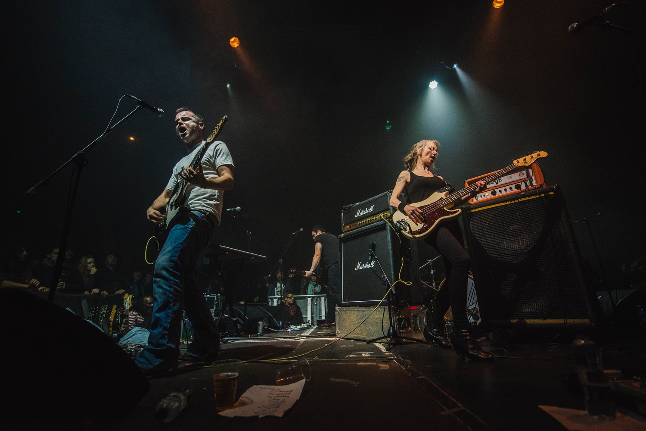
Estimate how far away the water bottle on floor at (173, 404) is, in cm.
95.9
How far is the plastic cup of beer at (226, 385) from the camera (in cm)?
104.3
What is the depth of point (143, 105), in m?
2.74
